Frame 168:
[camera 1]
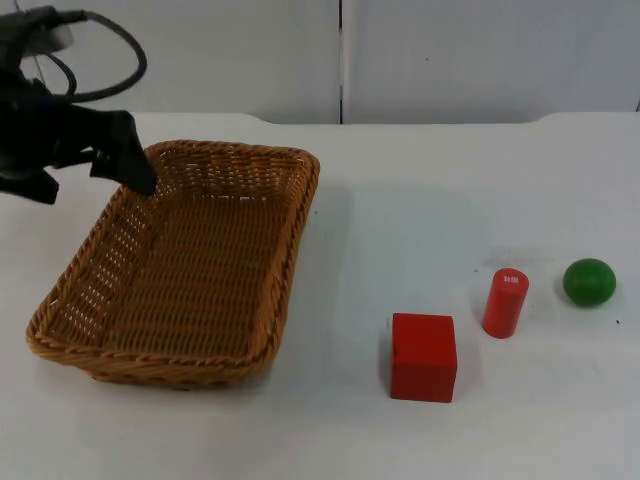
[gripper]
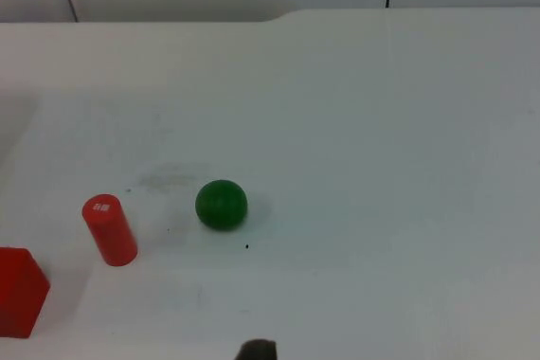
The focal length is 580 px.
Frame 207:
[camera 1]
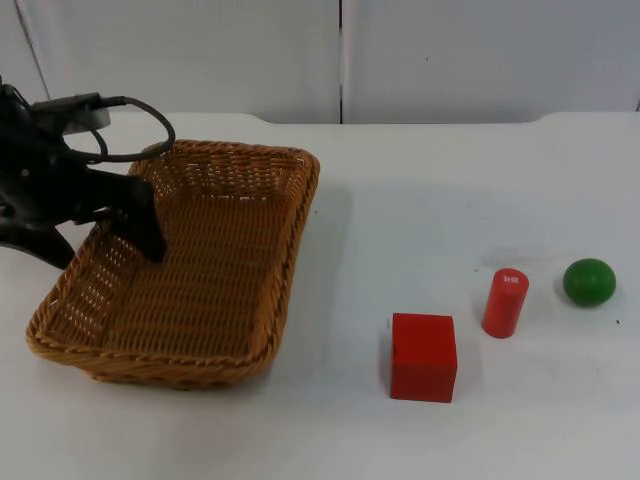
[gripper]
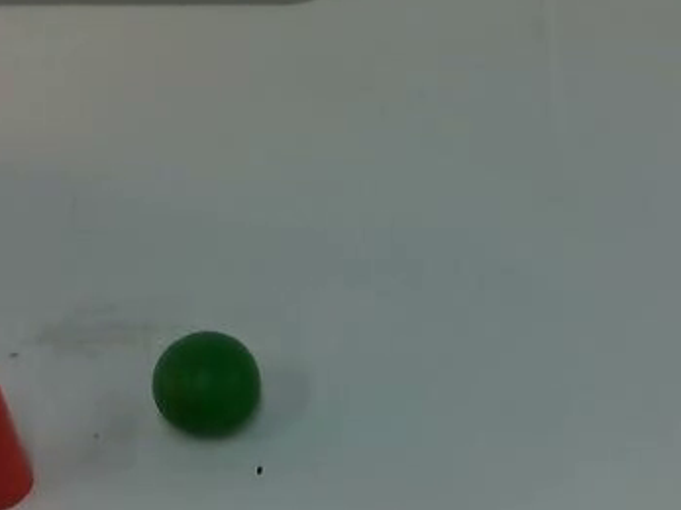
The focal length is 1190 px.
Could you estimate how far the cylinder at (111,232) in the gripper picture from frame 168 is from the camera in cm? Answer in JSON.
{"answer_cm": 44.1}

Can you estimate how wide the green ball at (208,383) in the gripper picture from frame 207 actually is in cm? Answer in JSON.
{"answer_cm": 4.4}

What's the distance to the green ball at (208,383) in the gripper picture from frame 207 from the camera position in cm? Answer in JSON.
{"answer_cm": 47.3}

